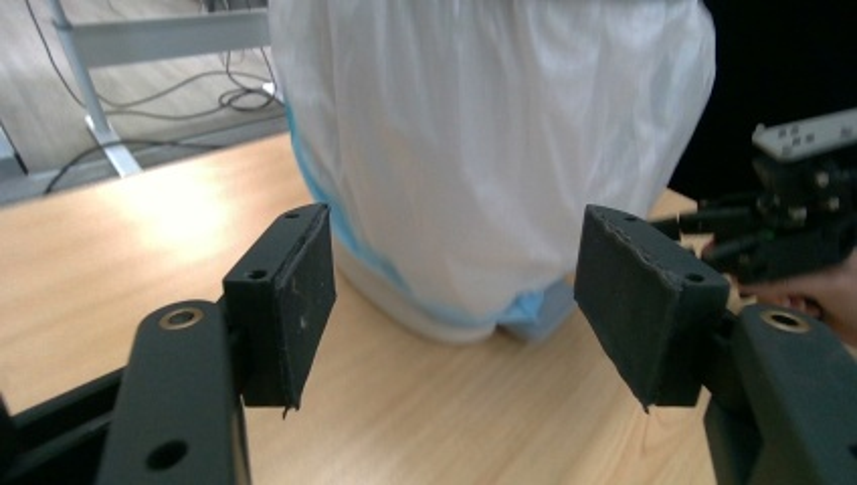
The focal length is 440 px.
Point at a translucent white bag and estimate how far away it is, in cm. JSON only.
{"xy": [486, 114], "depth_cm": 19.1}
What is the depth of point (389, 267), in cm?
28.3
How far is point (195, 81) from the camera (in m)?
2.18
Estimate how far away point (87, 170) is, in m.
1.52
